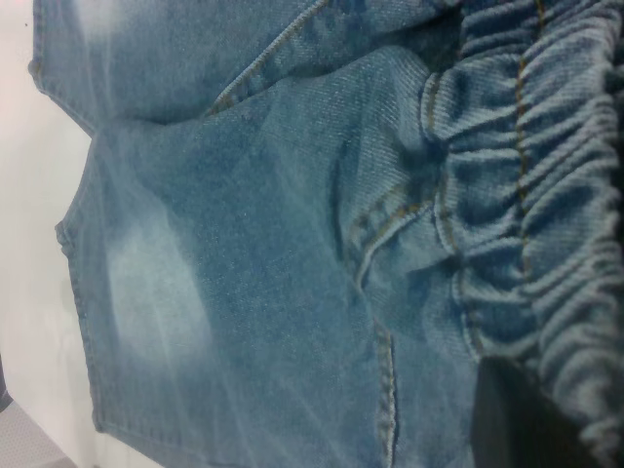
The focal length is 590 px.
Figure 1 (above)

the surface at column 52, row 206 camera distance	51.5cm
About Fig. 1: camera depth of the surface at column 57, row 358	57.2cm
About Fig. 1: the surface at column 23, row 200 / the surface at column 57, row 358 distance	15.7cm
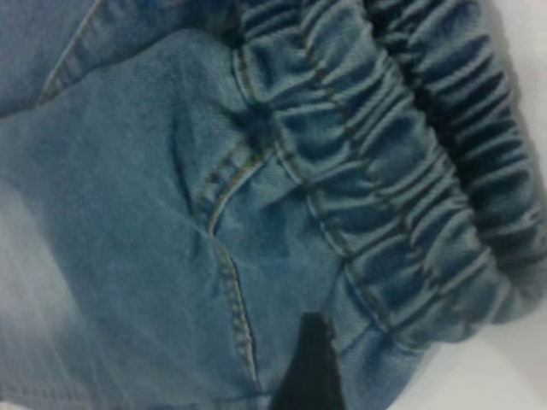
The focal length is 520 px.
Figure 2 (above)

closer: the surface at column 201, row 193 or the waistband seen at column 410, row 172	the waistband seen at column 410, row 172
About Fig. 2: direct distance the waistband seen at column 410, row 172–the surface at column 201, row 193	7.2cm
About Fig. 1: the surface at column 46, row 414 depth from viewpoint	63.6cm
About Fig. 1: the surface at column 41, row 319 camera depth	59.7cm
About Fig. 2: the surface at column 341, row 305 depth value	15.8cm
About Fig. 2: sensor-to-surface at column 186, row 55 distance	16.4cm
